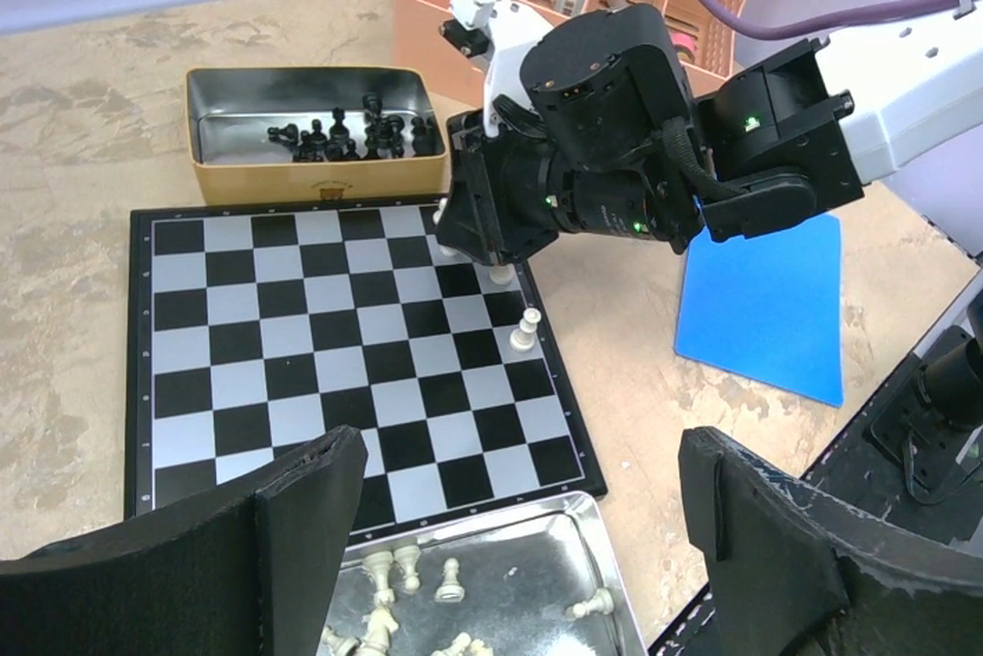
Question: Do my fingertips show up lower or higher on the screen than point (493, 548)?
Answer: higher

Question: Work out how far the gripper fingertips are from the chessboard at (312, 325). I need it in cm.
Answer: 31.8cm

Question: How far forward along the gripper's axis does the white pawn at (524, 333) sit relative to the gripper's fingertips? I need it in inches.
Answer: 8.5in

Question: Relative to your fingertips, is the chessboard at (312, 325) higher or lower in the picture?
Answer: higher

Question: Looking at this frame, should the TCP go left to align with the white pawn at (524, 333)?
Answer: yes

